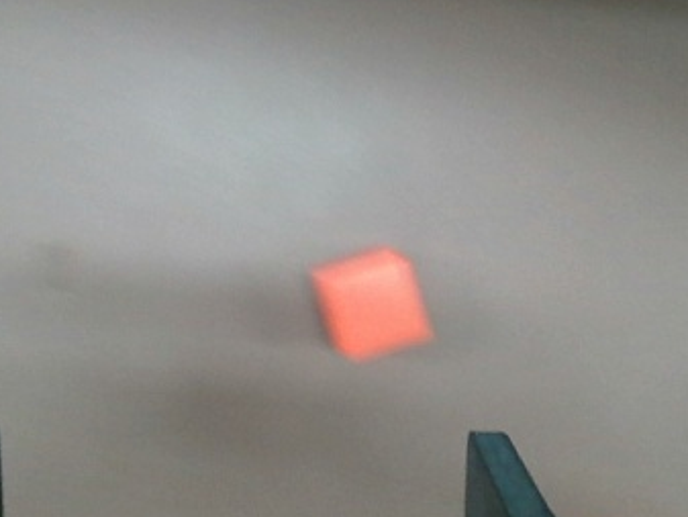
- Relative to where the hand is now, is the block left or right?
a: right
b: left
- a
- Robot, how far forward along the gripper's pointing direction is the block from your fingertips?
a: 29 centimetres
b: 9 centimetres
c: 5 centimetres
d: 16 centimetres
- a
